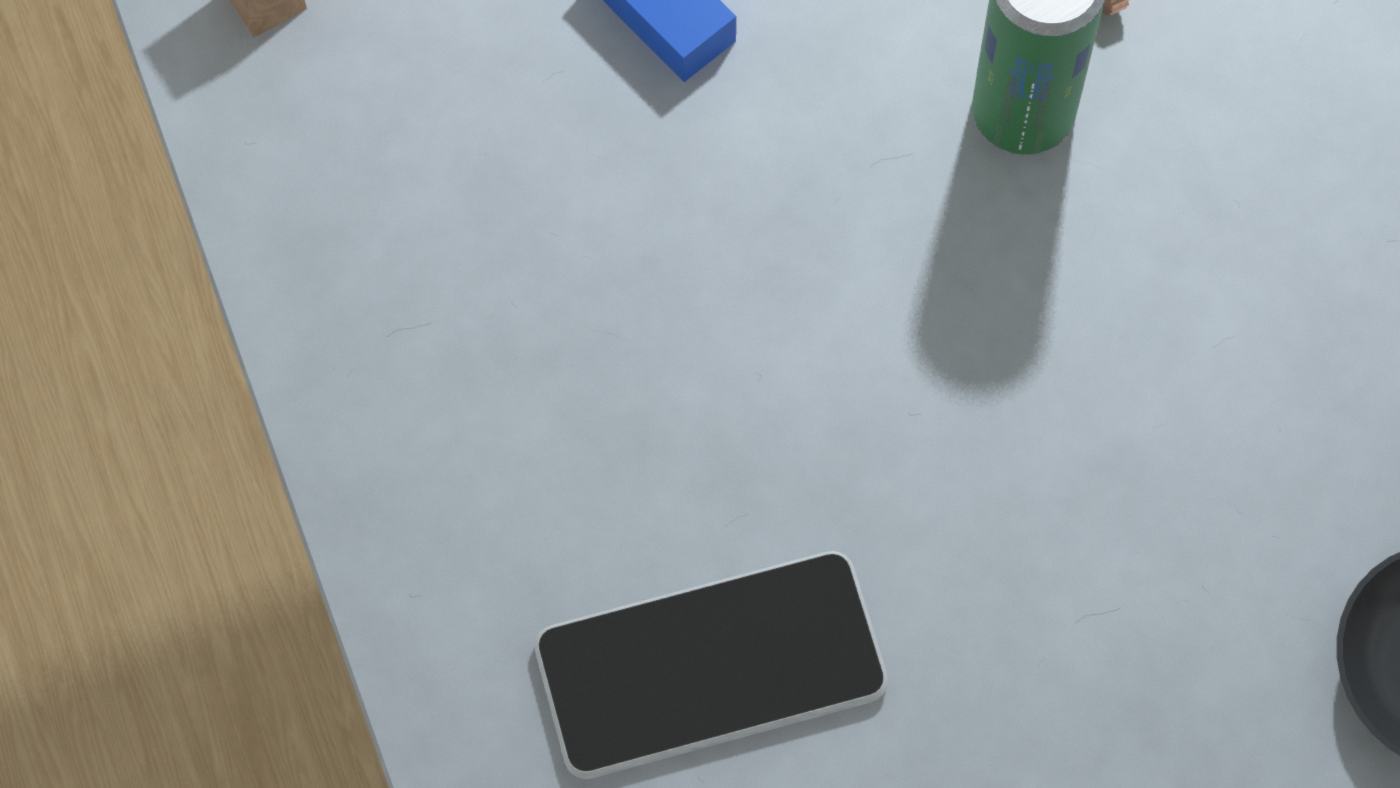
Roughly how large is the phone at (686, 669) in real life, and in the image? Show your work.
True size: about 15.5 cm
Endpoints: (550, 707), (870, 620)
Apparent size = sqrt((870 - 550)^2 + (707 - 620)^2) = 332 px
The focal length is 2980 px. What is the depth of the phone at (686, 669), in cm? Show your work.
Distance = focal length * true size / apparent size = 2980 * 15.5 / 332 = 139.1 cm
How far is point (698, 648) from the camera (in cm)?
139.7
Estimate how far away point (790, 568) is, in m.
1.41
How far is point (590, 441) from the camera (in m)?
1.44
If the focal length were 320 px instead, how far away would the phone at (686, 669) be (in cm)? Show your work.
Distance = focal length * true size / apparent size = 320 * 15.5 / 332 = 14.9 cm
